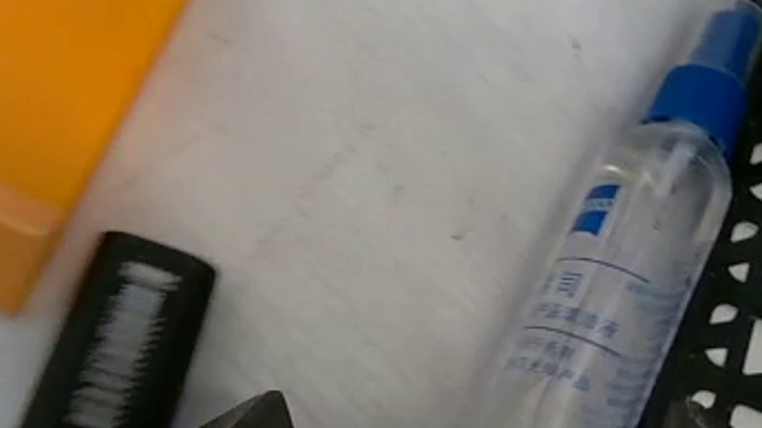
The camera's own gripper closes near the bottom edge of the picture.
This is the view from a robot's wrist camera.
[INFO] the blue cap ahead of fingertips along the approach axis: 9.2 centimeters.
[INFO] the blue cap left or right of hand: Right.
